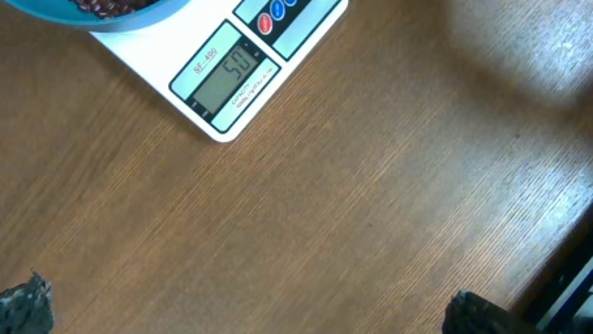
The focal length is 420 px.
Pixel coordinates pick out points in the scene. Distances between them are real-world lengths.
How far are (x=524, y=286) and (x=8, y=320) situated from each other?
365mm

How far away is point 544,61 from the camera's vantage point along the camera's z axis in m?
0.357

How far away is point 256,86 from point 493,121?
0.626ft

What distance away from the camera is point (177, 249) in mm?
322

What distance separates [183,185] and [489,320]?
10.59 inches

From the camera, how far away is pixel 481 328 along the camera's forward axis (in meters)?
0.090

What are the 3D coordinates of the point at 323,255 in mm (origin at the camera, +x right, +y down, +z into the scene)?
(20, 68, 333)

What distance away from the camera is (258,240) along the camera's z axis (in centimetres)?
32.9

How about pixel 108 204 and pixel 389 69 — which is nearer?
pixel 108 204

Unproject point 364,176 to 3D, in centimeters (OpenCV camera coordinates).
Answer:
(5.2, 0.8, 33.9)

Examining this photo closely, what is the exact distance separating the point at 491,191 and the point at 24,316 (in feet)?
1.116

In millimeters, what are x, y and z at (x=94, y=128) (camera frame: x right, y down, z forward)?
(-159, -30, 319)

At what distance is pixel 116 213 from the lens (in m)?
0.318

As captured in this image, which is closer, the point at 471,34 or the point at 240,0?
the point at 240,0

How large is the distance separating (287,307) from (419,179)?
143mm

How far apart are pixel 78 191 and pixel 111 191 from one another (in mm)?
26

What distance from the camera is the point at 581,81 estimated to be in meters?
0.360

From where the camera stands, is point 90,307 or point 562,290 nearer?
point 90,307

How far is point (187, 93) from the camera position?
0.307 metres

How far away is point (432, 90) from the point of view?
0.347m

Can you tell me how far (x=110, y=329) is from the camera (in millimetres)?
315
